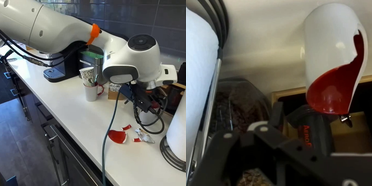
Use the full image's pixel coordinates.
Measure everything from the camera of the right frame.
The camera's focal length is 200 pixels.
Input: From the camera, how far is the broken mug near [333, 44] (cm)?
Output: About 19.4 cm.
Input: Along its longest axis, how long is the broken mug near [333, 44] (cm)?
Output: About 13.2 cm.
